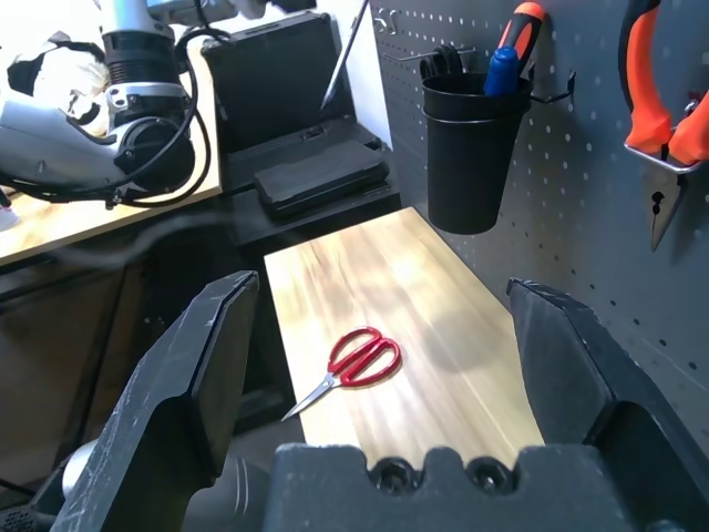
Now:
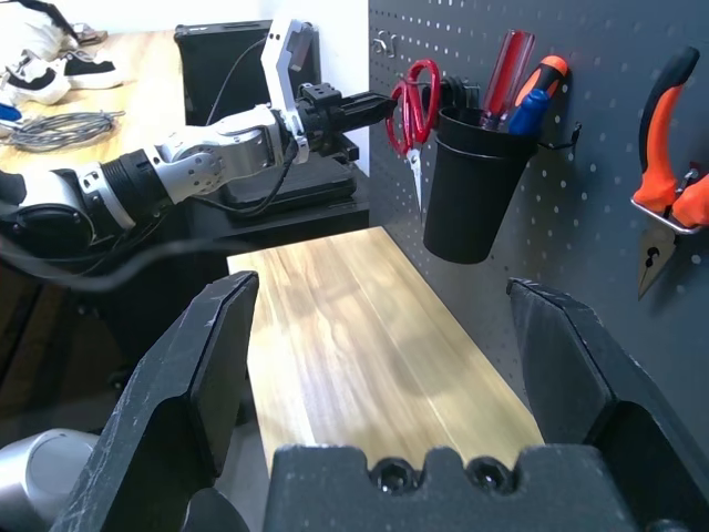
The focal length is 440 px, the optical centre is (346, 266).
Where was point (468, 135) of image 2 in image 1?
[449, 103]
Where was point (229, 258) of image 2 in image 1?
[266, 258]
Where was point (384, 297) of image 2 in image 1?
[416, 277]
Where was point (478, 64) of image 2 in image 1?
[470, 26]
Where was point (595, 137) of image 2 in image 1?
[590, 82]
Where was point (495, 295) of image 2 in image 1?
[522, 262]
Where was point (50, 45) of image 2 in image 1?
[97, 81]
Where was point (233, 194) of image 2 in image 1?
[268, 195]
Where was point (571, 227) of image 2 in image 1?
[581, 182]
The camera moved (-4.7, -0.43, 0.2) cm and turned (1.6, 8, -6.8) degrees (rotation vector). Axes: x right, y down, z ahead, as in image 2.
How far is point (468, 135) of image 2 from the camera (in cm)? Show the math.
In image 1: (449, 103)
Lens distortion: small
With the camera's turn undone = (449, 103) rotated by (-1.6, -8, 6.8) degrees = (402, 130)
Disparity in x = 402 − 468 = -66 px
Pixels from centre = 402 − 346 = 56 px
Depth = (focal length × move right − pixels from centre × move ahead) / disparity = (440 × (-4.7) − 56 × 0.2) / (-66) = (-2068 − 11.2) / (-66) = -2079.2 / (-66) = 31.5 cm
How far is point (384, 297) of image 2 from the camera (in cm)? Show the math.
In image 1: (416, 277)
Lens distortion: small
With the camera's turn undone = (416, 277) rotated by (-1.6, -8, 6.8) degrees = (352, 294)
Disparity in x = 352 − 384 = -32 px
Pixels from centre = 352 − 346 = 6 px
Depth = (focal length × move right − pixels from centre × move ahead) / disparity = (440 × (-4.7) − 6 × 0.2) / (-32) = (-2068 − 1.2) / (-32) = -2069.2 / (-32) = 64.7 cm
